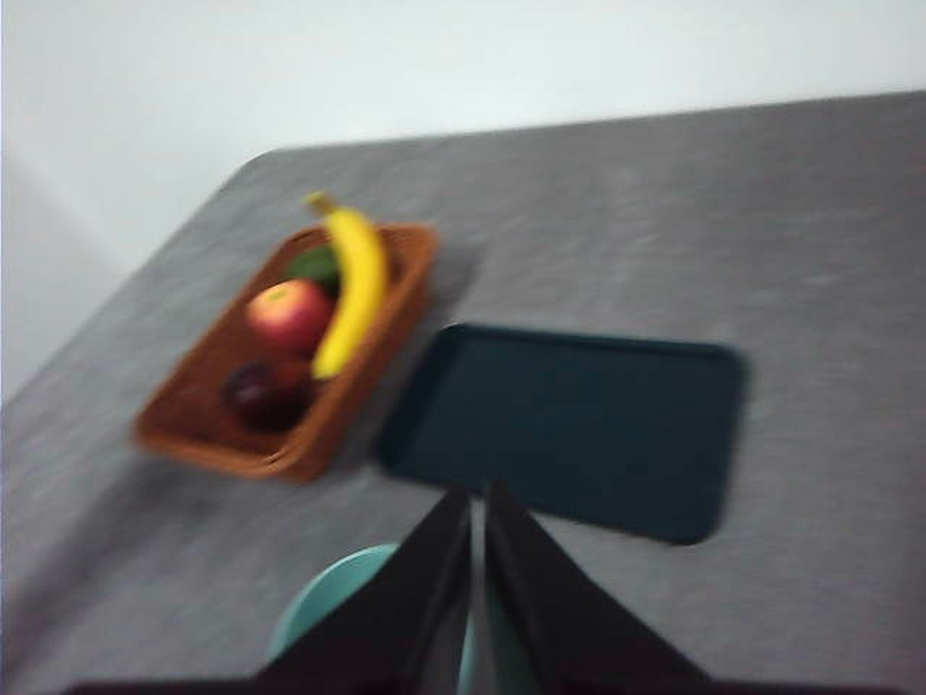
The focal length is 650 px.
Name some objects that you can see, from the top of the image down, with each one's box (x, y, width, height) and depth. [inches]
yellow banana: [305, 193, 83, 186]; 24.3 in
brown basket: [135, 224, 302, 257]; 23.3 in
green avocado: [284, 245, 56, 52]; 25.3 in
red apple: [246, 279, 87, 76]; 23.4 in
black tray: [379, 324, 366, 219]; 18.3 in
dark purple fruit: [221, 361, 90, 70]; 21.6 in
teal bowl: [268, 544, 207, 151]; 15.7 in

